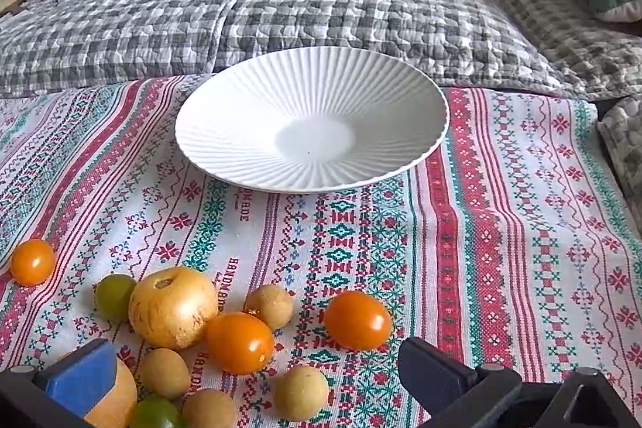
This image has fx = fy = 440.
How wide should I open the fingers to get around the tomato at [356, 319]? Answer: 0.036 metres
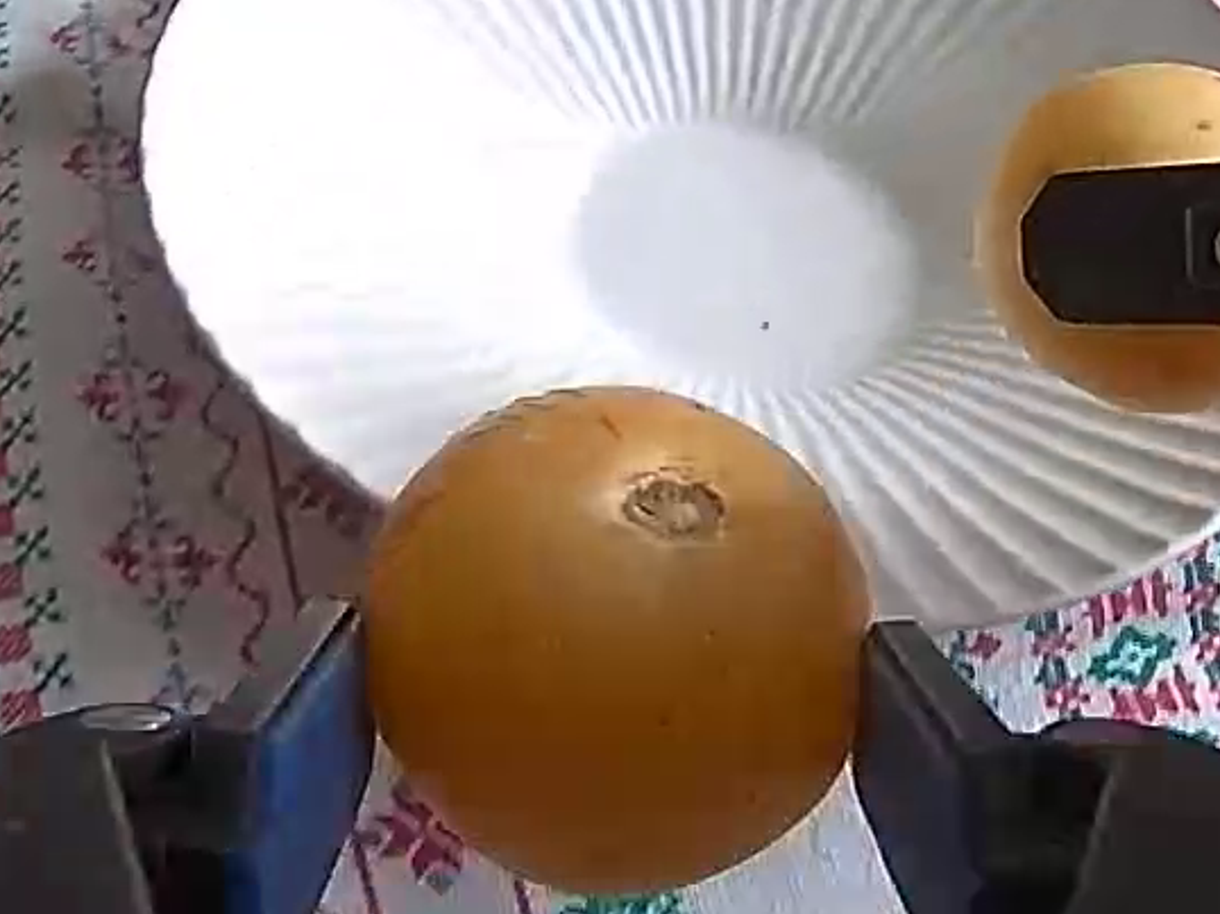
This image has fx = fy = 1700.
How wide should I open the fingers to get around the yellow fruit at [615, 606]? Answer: 0.042 metres
